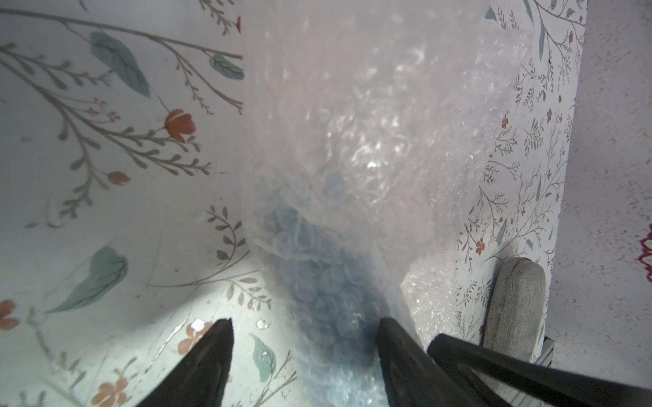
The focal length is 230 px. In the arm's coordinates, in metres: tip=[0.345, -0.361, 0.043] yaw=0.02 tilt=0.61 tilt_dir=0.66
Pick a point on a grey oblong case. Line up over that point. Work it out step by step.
Grey oblong case: at (512, 307)
Going straight down, the gripper lands at: (279, 291)
Gap right in the picture ≈ 0.273 m
Gap up in the picture ≈ -0.080 m
Picture right, in the arm's axes = (cos(yaw), sin(yaw)) = (cos(0.02), sin(0.02)) = (1.000, 0.020)
Picture up, in the arm's axes = (-sin(yaw), cos(yaw)) = (-0.020, 1.000)
Move = gap right * picture right + gap up * picture up = 0.273 * (1.000, 0.020) + (-0.080) * (-0.020, 1.000) = (0.275, -0.075) m
New position = tip + move = (0.345, -0.361) + (0.275, -0.075) = (0.620, -0.436) m
Distance to move = sqrt(0.275^2 + (-0.075)^2) = 0.285 m
Lined up before the move (within 0.02 m)? 0.285 >= 0.02, so no
